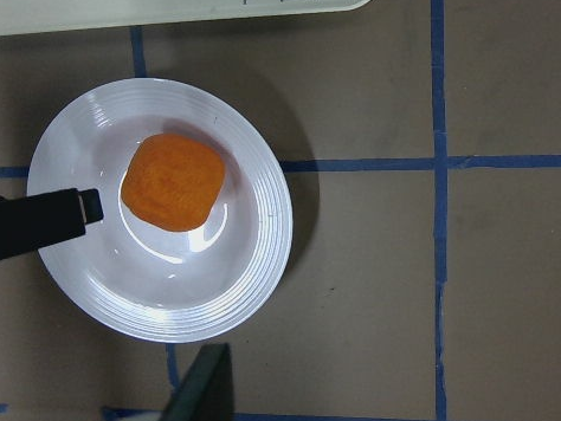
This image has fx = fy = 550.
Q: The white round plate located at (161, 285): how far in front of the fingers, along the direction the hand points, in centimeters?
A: 30.7
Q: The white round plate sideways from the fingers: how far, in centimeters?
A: 18.0 left
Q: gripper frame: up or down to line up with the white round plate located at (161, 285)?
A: down
